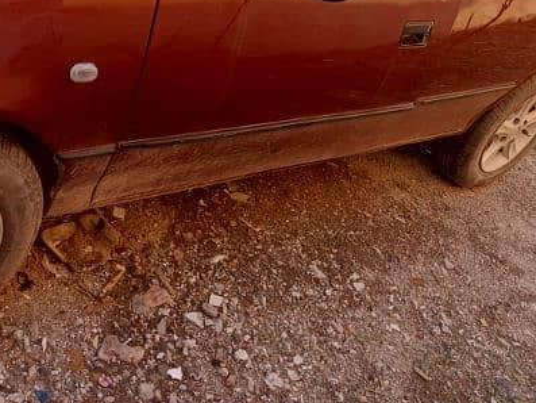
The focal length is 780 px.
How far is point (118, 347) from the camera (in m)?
2.451
